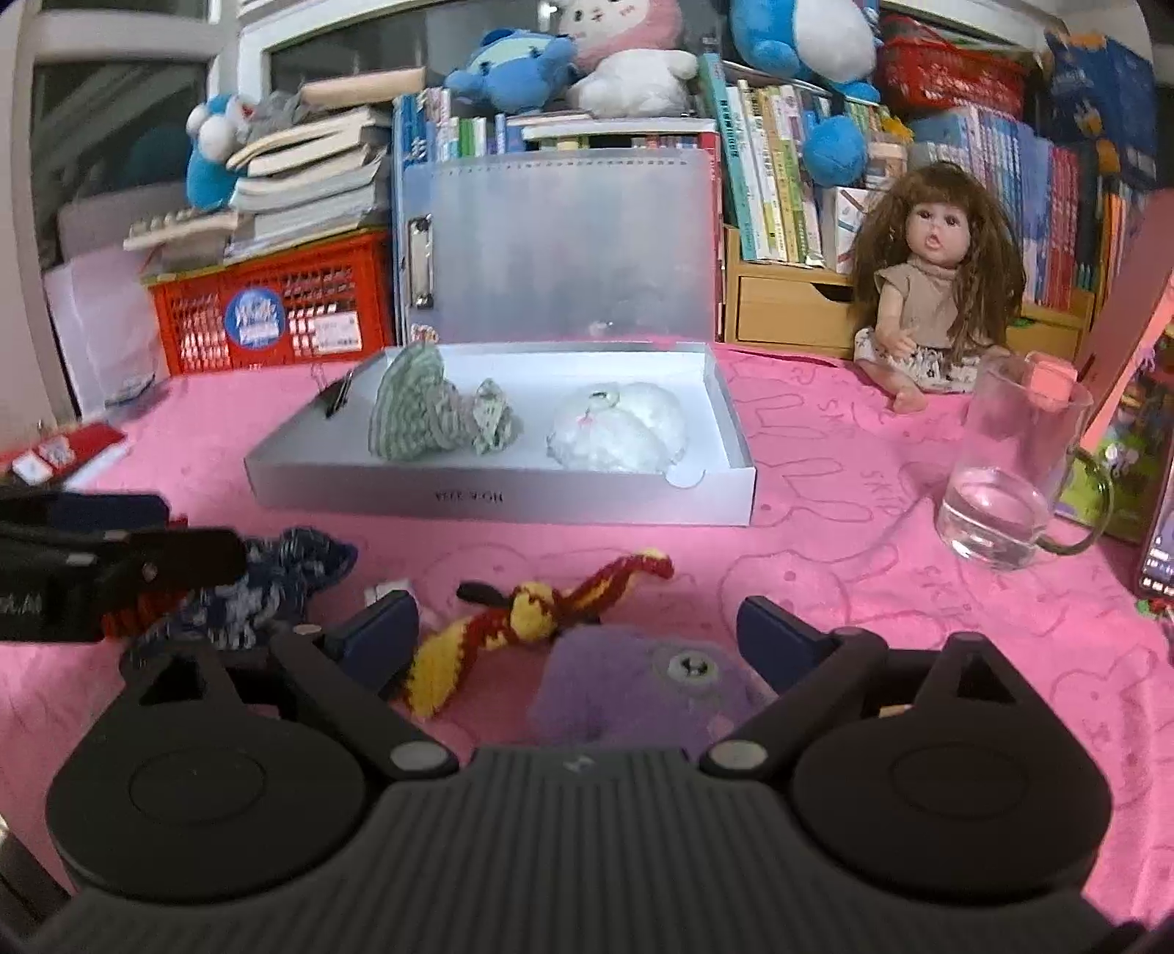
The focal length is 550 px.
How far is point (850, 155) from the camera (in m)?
0.448
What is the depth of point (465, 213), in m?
0.512
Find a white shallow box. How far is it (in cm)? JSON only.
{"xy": [422, 488], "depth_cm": 28.5}
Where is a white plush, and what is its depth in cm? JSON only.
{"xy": [633, 81], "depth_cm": 49.2}
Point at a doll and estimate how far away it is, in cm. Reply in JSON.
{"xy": [939, 279], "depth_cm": 41.6}
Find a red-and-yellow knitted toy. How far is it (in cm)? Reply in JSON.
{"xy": [540, 610], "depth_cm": 20.1}
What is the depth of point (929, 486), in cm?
30.5
